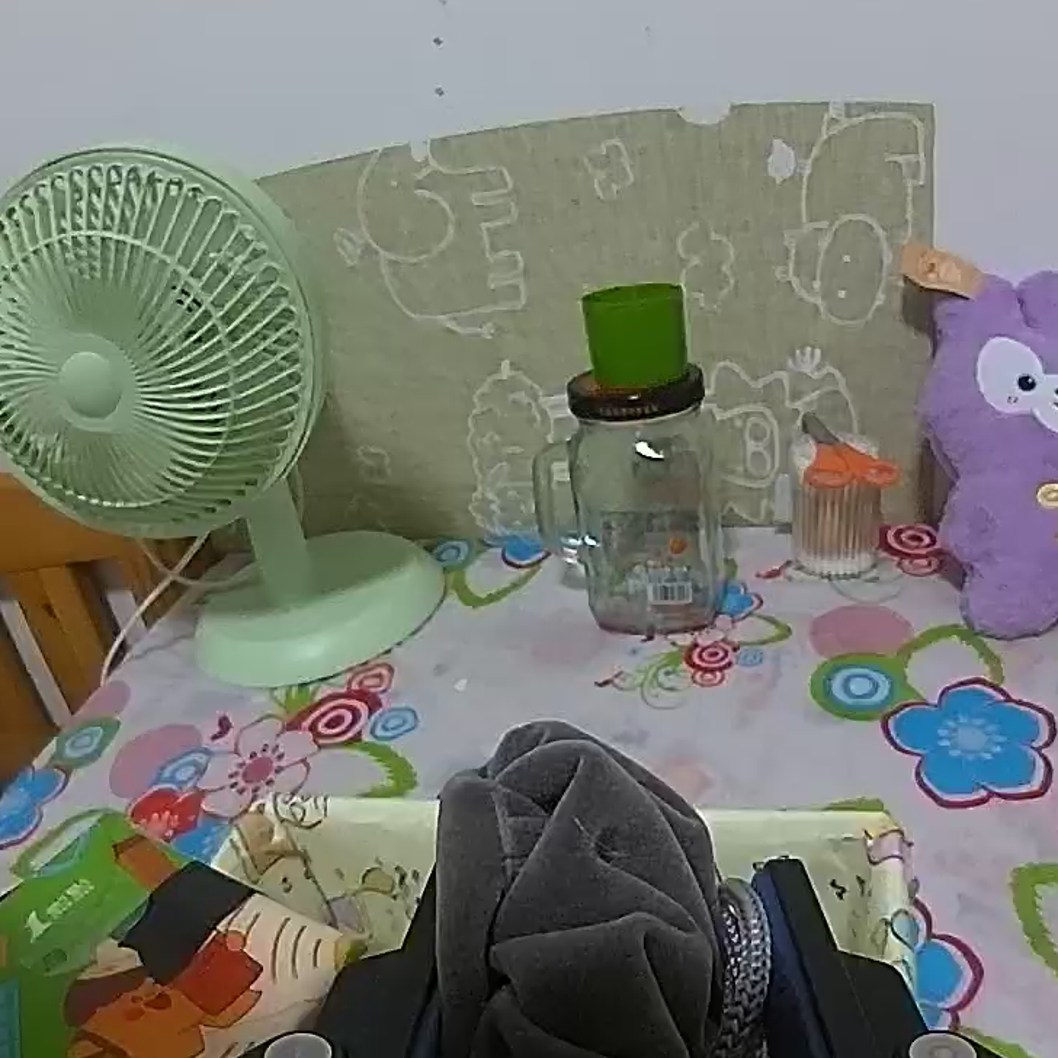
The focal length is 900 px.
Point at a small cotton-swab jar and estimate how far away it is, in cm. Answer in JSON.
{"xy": [836, 516], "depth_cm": 51.7}
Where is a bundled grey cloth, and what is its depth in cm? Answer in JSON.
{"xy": [582, 945], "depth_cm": 8.7}
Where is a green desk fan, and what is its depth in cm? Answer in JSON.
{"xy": [160, 422], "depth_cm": 38.0}
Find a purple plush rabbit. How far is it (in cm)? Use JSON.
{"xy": [1047, 465], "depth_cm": 43.5}
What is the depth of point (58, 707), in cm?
81.5
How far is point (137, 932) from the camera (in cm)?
12.3
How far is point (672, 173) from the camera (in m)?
0.494
